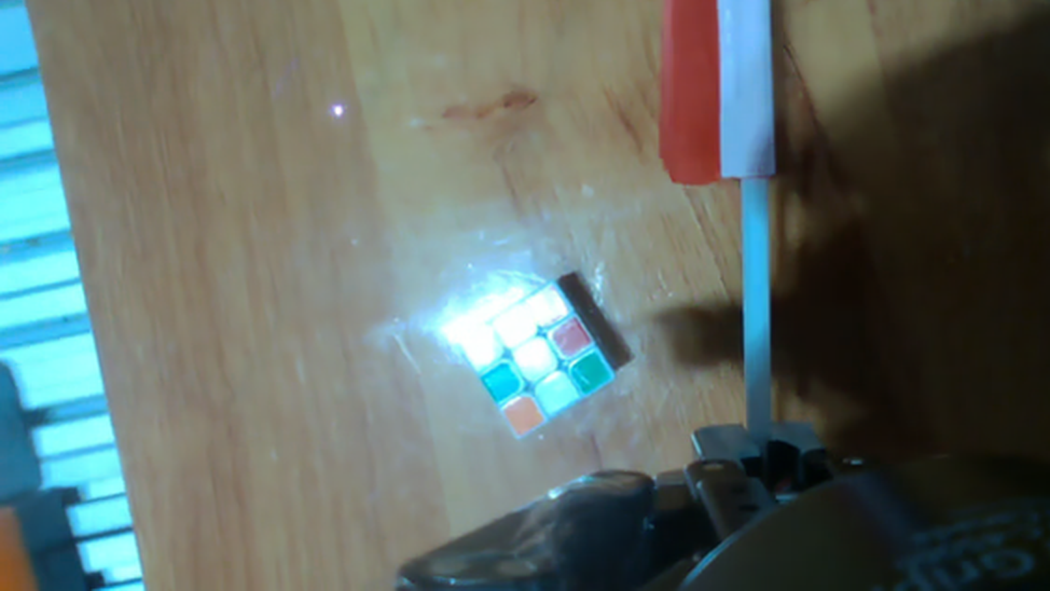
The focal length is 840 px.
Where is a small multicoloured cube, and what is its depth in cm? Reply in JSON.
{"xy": [532, 351], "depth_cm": 39.1}
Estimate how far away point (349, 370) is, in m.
0.45
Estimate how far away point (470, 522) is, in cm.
44.6
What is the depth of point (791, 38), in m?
0.45
